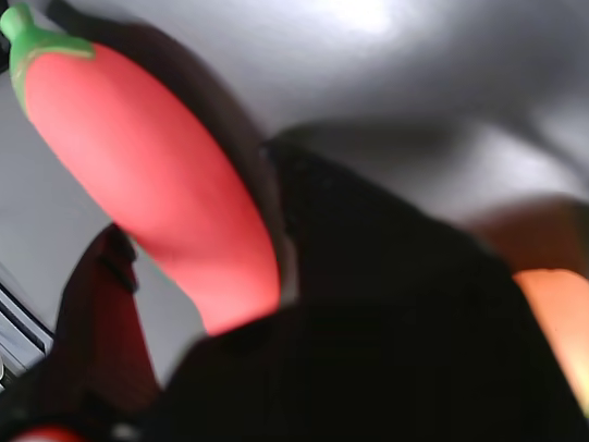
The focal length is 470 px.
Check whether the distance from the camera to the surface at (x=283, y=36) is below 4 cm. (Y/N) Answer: N
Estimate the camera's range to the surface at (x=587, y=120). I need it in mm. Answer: About 58 mm from the camera.
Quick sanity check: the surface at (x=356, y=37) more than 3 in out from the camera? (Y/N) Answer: N
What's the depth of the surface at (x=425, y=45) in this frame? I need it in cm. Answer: It's 6.1 cm away.
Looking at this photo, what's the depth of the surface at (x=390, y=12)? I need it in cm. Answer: That's 6.0 cm.
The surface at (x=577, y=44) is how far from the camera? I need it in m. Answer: Somewhere near 0.052 m.
